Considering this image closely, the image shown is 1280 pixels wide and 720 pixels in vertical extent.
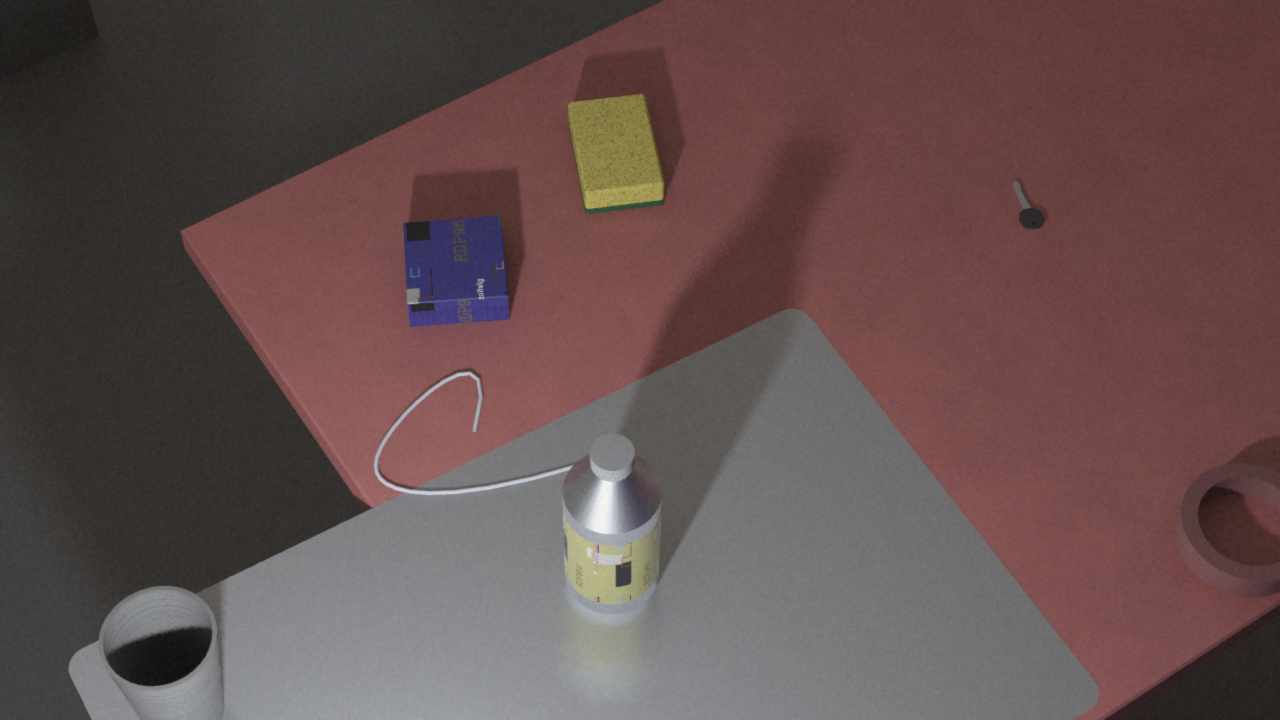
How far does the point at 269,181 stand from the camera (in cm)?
298.6

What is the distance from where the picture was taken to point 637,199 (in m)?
1.811

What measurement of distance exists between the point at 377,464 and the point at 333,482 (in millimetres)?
1059

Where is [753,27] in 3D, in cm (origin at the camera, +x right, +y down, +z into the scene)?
(9.9, -29.1, 193.9)

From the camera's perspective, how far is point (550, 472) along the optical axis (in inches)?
65.76

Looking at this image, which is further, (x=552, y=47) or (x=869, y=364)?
(x=552, y=47)

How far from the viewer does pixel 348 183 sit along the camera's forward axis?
1833 mm

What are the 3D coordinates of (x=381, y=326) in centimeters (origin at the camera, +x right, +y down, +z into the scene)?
(-20.4, -2.6, 175.0)

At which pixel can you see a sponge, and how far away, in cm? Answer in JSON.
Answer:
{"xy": [615, 154], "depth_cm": 181.7}

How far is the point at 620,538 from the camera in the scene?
1518 mm

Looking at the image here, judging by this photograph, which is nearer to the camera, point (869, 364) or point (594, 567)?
point (594, 567)

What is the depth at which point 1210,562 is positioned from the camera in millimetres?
1609

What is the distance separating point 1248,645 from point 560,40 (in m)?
1.262

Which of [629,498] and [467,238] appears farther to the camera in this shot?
[467,238]

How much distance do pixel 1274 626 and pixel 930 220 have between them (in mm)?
1041

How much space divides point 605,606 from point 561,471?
12.5 centimetres

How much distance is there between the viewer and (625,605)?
159.8cm

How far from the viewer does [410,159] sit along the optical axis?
184.8cm
